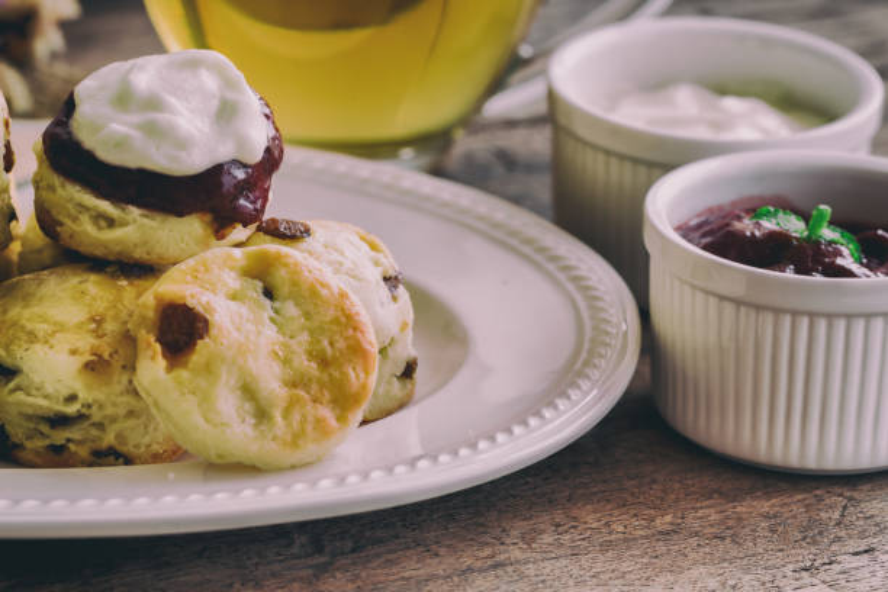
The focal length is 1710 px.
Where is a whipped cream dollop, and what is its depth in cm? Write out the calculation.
Location: (704, 113)
Opposite edges: (613, 105), (811, 125)
Size in pixels = √((811 − 613)² + (125 − 105)²) = 199 px
Actual size ≈ 5.5 cm
Distance from the camera = focal length × actual size / size in pixels = 1710 × 5.5 / 199 = 47.3 cm
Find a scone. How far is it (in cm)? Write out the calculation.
Location: (256, 356)
Opposite edges: (134, 318), (369, 393)
Size in pixels = √((369 − 134)² + (393 − 318)²) = 247 px
Actual size ≈ 5.1 cm
Distance from the camera = focal length × actual size / size in pixels = 1710 × 5.1 / 247 = 35.3 cm
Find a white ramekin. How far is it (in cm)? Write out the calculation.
Location: (644, 154)
Opposite edges: (555, 163), (851, 52)
Size in pixels = √((851 − 555)² + (163 − 52)²) = 316 px
Actual size ≈ 8.8 cm
Distance from the camera = focal length × actual size / size in pixels = 1710 × 8.8 / 316 = 47.6 cm
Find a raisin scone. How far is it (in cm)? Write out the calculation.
Location: (155, 160)
Opposite edges: (37, 203), (272, 119)
Size in pixels = √((272 − 37)² + (203 − 119)²) = 250 px
Actual size ≈ 5.4 cm
Distance from the camera = focal length × actual size / size in pixels = 1710 × 5.4 / 250 = 36.9 cm
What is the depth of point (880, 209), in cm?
41.2
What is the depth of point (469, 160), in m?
0.541
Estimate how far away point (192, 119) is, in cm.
36.9
